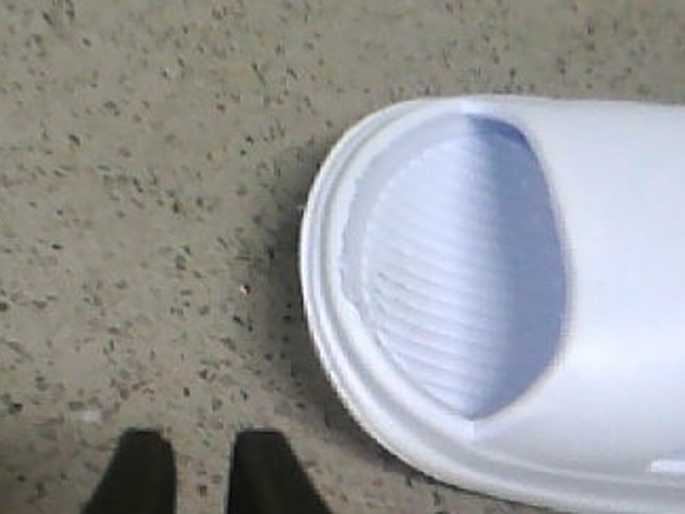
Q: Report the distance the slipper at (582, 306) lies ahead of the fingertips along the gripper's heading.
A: roughly 8.3 cm
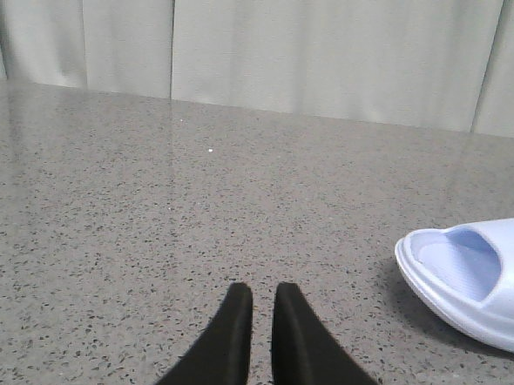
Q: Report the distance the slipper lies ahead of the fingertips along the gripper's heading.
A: roughly 11.3 cm
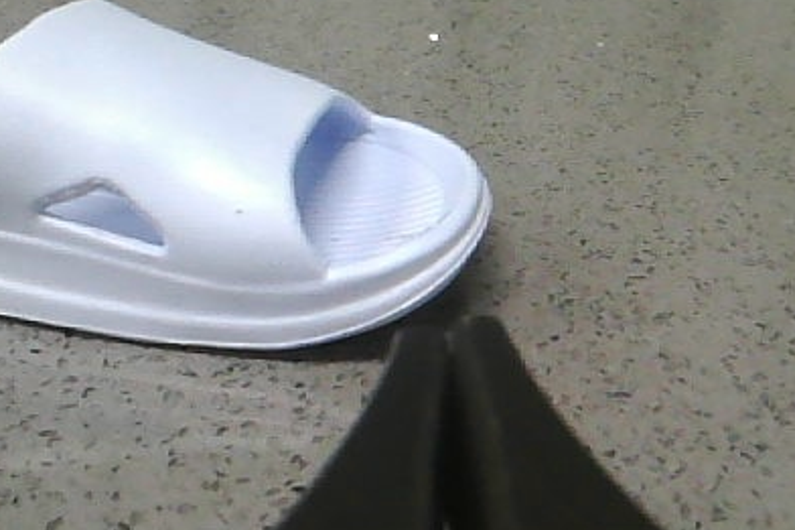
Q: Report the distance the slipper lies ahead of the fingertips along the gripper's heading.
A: roughly 11.5 cm
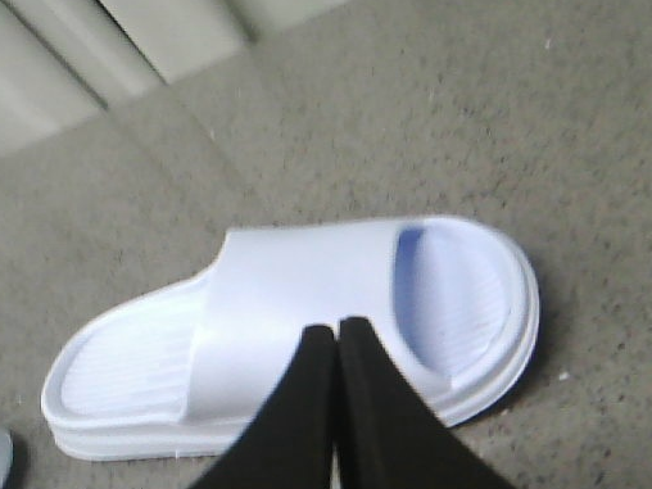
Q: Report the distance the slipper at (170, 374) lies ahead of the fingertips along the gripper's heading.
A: roughly 13.4 cm
